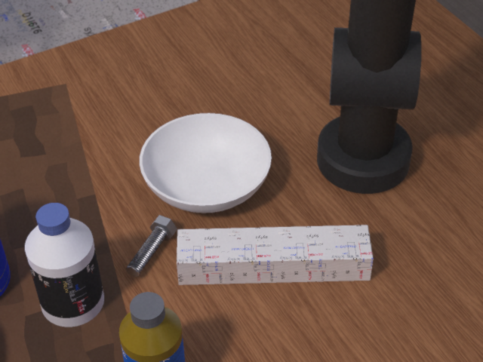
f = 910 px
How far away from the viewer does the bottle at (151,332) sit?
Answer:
It's 796 millimeters away.
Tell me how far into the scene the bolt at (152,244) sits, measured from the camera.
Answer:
Somewhere near 971 millimeters.
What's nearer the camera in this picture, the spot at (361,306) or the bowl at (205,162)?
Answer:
The spot at (361,306), it seems.
